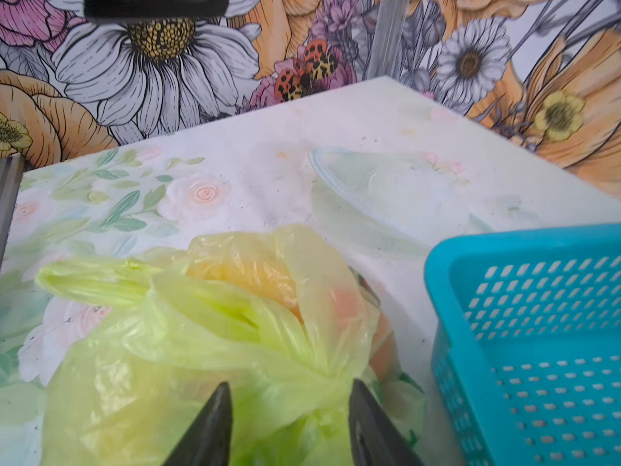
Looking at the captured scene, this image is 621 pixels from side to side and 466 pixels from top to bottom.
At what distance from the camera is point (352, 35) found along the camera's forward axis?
0.578m

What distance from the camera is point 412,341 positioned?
0.233 m

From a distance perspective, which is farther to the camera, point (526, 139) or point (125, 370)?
point (526, 139)

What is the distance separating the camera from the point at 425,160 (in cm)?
41.2

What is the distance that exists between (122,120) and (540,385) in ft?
2.080

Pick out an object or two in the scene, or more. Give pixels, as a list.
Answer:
- knot (322, 381)

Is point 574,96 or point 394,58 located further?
point 394,58

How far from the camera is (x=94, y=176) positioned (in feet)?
1.196

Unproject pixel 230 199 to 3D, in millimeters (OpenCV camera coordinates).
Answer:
(-108, -40, 343)

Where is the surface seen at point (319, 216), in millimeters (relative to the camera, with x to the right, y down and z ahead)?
(10, -17, 327)

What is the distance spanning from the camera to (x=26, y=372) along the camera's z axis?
0.648 feet

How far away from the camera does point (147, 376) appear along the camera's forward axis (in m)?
0.095

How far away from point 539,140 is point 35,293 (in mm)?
700

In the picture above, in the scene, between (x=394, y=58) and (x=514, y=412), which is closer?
(x=514, y=412)

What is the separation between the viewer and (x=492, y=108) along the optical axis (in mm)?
493

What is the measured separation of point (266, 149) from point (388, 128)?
215 mm

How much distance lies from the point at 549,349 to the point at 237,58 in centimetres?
57.4

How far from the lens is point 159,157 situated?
39.7 cm
